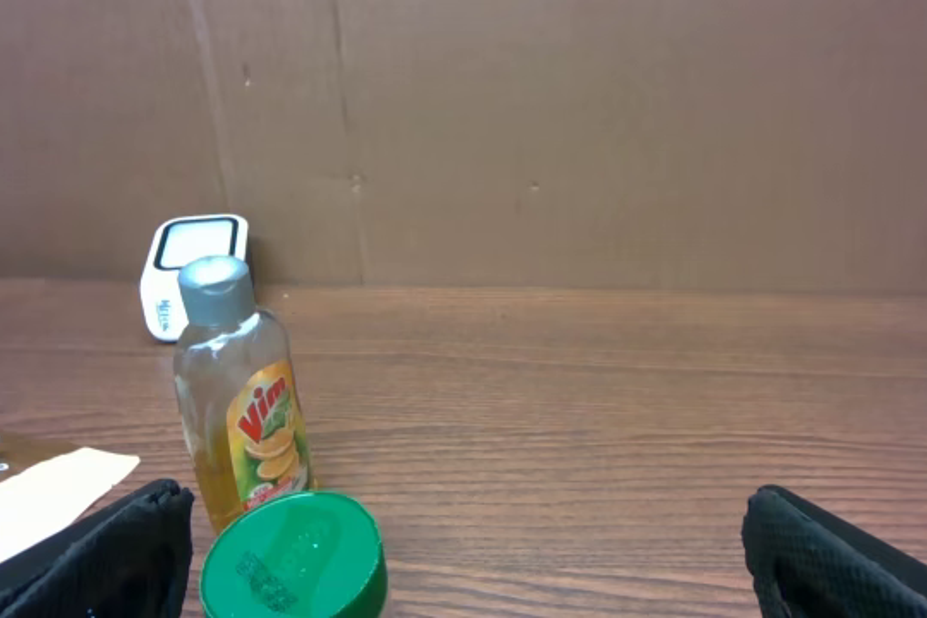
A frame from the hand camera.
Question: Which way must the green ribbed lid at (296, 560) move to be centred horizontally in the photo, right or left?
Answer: Right

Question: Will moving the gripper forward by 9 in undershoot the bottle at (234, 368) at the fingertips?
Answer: No

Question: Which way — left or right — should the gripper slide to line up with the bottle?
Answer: Left

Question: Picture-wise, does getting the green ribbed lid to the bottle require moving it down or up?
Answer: Up

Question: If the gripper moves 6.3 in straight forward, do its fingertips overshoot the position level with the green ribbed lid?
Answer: Yes

